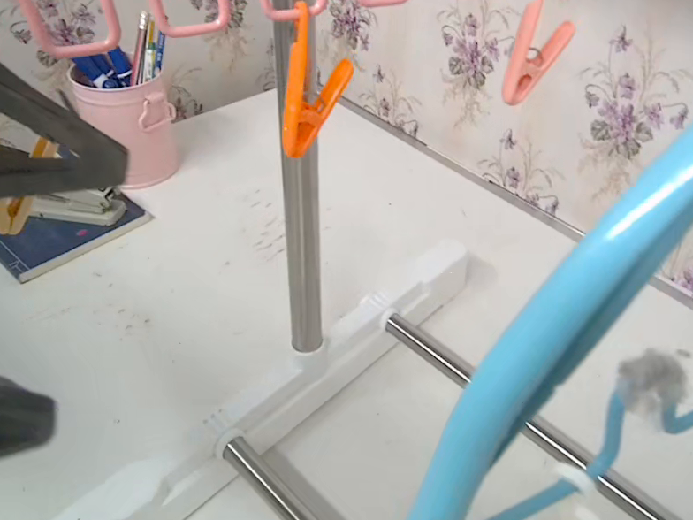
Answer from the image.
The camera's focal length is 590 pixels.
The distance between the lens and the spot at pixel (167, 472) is 15.9 inches.
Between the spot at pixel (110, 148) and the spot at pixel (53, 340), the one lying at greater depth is the spot at pixel (53, 340).
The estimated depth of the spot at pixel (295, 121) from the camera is 12.9 inches.
